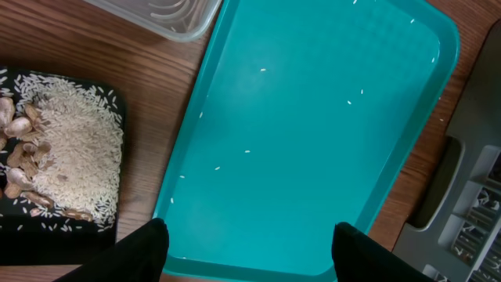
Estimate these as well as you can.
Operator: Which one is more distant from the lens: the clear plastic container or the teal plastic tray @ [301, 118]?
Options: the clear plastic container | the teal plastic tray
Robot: the teal plastic tray
